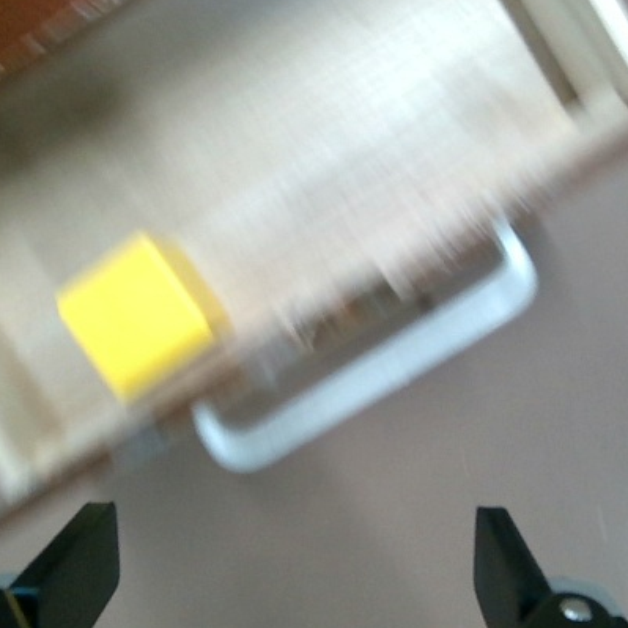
- To center the handle on the gripper's axis, what sideways and vertical motion is required? (in mm) Roughly is fine.
- 110 mm right and 35 mm up
- Could you tell me how far to the left or right the yellow block is from the fingers? (in mm) Roughly is fine.
- 75 mm left
- From the wrist cam's point of view, where is the drawer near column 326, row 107 relative to the gripper's aim, horizontally and vertically? (in mm) Roughly is fine.
- 4 mm right and 138 mm up
- Which vertical adjustment, up or down in the camera picture, aims the jaws straight at the yellow block?
- up
- After a 100 mm push forward along its pointing axis, is the end effector still shy of the handle? Return a boolean.
- true
